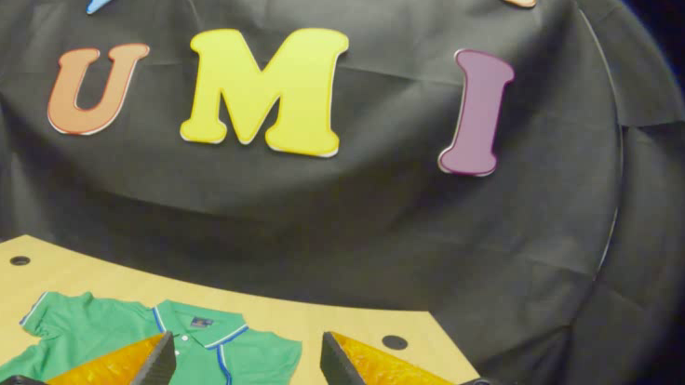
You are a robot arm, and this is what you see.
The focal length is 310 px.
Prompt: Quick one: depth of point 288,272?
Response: 62.8 centimeters

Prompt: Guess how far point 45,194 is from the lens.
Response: 52.0 centimeters

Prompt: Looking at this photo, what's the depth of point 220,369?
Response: 33.2 centimeters

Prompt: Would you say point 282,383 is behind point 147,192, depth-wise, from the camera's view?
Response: no

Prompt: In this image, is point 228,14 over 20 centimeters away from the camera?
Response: yes

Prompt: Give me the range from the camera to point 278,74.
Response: 56.8 centimeters

